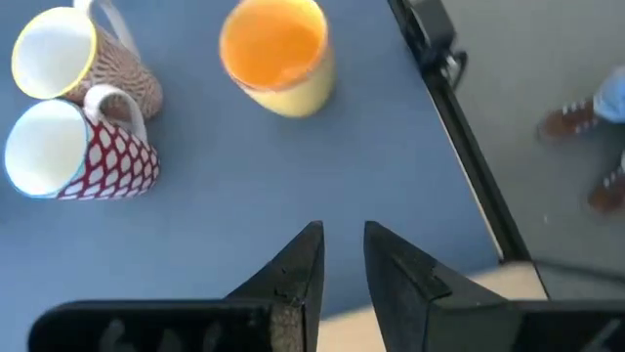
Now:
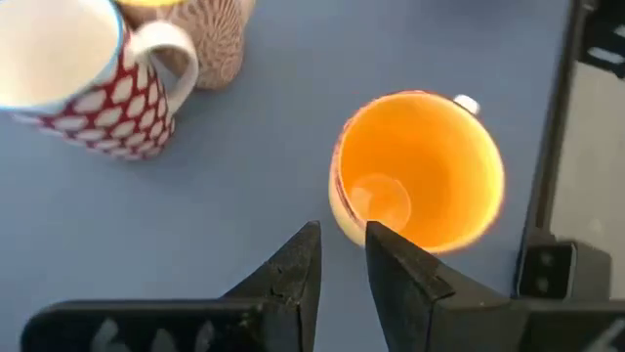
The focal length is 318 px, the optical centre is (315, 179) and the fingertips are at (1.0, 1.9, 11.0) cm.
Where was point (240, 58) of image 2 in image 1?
[154, 78]
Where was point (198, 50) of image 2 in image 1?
[125, 90]
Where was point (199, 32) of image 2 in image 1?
[115, 79]
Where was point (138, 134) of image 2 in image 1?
[124, 176]
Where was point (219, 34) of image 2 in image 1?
[128, 72]
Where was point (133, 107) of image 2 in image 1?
[109, 161]
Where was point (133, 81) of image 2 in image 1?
[99, 145]
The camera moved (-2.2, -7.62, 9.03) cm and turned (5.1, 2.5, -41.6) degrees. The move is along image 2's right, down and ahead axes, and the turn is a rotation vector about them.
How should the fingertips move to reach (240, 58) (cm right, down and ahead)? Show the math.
Match in image 1: (154, 78)
Lens distortion: small
Corrected for the turn = (154, 78) rotated by (-5.1, -2.5, 41.6) degrees = (241, 21)
Shift in y = 21 - 58 = -37 px
Pixels from centre = 21 - 179 = -158 px
Depth = (focal length * move down - pixels from centre * move ahead) / shift = (318 * (-7.62) - (-158) * 9.03) / (-37) = (-2423.16 - (-1426.74)) / (-37) = -996.42 / (-37) = 26.9 cm
Right of the camera = (x - centre x) * depth / focal length = (240 - 315) * 26.9 / 318 = -6.3 cm
Down from the camera = (y - centre y) * depth / focal length = (58 - 179) * 26.9 / 318 = -10.2 cm
From the fingertips = (right, down, depth) - fingertips = (-6.3, -10.2, 26.9) - (1.0, 1.9, 11.0) = (-7.3, -12.1, 15.9) cm
Between the fingers? no
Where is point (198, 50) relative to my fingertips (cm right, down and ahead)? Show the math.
Match in image 1: (125, 90)
Lens distortion: small
Corrected for the turn = (125, 90) rotated by (-5.1, -2.5, 41.6) degrees = (211, 10)
Shift in y = 10 - 50 = -40 px
Pixels from centre = 10 - 179 = -169 px
Depth = (focal length * move down - pixels from centre * move ahead) / shift = (318 * (-7.62) - (-169) * 9.03) / (-40) = (-2423.16 - (-1526.07)) / (-40) = -897.09 / (-40) = 22.4 cm
Right of the camera = (x - centre x) * depth / focal length = (198 - 315) * 22.4 / 318 = -8.2 cm
Down from the camera = (y - centre y) * depth / focal length = (50 - 179) * 22.4 / 318 = -9.1 cm
From the fingertips = (right, down, depth) - fingertips = (-8.2, -9.1, 22.4) - (1.0, 1.9, 11.0) = (-9.2, -11.0, 11.4) cm
Between the fingers? no
